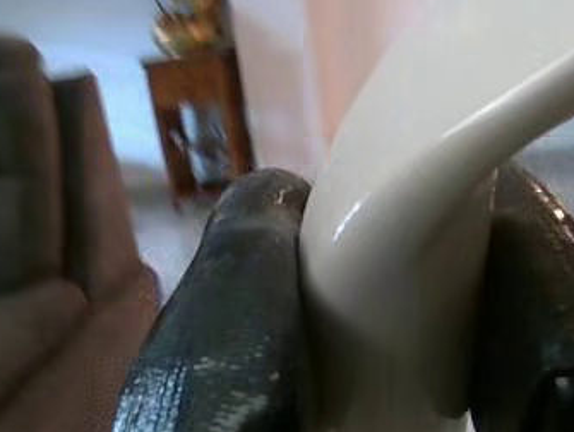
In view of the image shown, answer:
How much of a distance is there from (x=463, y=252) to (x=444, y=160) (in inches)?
0.45

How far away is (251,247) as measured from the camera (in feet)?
0.236

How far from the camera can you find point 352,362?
7.1 centimetres

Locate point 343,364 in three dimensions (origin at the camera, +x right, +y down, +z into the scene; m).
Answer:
(0.006, 0.015, 0.071)

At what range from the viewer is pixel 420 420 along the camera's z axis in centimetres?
7.8

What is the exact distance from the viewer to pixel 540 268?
6.6 cm

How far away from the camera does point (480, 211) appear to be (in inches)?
2.54

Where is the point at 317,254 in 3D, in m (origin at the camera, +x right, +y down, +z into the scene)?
(0.003, 0.004, 0.067)

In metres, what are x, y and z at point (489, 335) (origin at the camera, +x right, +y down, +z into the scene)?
(0.021, 0.012, 0.071)

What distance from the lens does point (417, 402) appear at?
7.5cm

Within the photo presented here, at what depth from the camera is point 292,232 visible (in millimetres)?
76

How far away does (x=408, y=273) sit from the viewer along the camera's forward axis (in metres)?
0.064

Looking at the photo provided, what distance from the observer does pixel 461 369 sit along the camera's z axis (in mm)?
75
